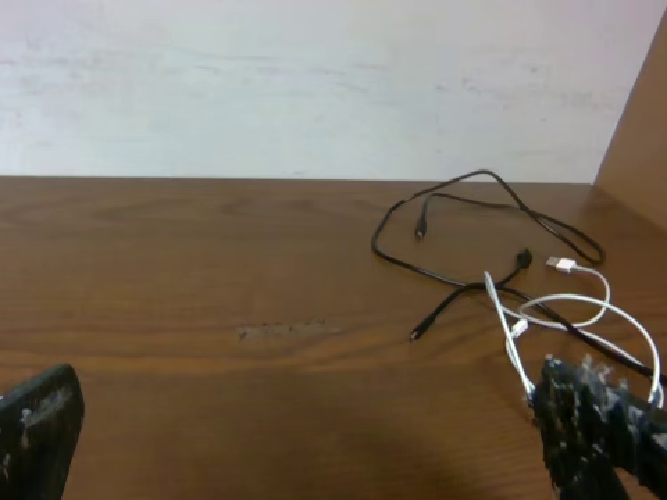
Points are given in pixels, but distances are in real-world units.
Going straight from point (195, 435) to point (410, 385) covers 15 cm.
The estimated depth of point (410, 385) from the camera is 33 cm.
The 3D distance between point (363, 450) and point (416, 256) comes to 25 cm.
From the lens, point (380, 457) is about 28 cm away.
